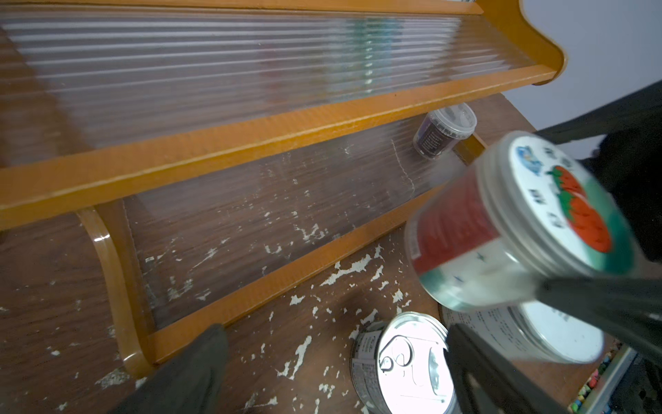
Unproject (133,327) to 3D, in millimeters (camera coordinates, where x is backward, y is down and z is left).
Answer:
(-156, 78, 135)

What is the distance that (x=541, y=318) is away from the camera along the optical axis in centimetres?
18.2

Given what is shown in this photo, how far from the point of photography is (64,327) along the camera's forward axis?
177 mm

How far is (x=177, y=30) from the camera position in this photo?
145 mm

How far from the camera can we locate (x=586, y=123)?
5.42 inches

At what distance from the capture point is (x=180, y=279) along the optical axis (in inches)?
8.33

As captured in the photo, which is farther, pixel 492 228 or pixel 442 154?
pixel 442 154

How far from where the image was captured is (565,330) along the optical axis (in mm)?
182

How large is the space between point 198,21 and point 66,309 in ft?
0.746

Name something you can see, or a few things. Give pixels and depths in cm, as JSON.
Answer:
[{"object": "silver tin", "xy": [404, 365], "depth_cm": 17.4}]

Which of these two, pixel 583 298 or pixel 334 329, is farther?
pixel 334 329

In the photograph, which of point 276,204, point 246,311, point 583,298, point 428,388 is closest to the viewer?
point 583,298

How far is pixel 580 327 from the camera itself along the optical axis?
18.5 cm

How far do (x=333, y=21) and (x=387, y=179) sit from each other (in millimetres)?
194

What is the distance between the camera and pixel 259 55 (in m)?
0.155

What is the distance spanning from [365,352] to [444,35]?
30.5 centimetres

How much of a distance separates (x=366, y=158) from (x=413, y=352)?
237 millimetres

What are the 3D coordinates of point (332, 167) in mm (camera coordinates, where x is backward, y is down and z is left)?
(-320, -47, 2)
